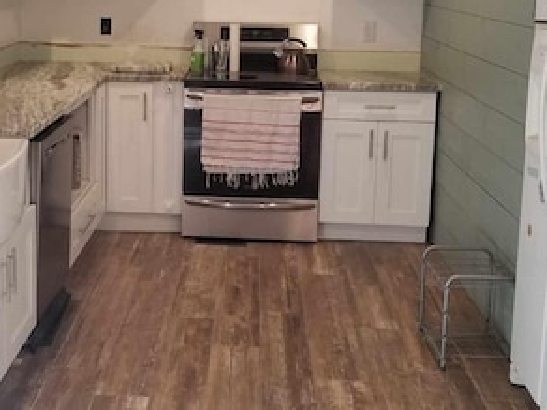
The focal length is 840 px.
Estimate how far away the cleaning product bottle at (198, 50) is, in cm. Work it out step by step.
Endpoints: (199, 29), (196, 76)
Physical size ≈ 27.6 cm
Size in pixels = sqrt((199 - 196)^2 + (76 - 29)^2) = 47 px
Distance from the camera = focal length * physical size / size in pixels = 840 * 27.6 / 47 = 493.3 cm
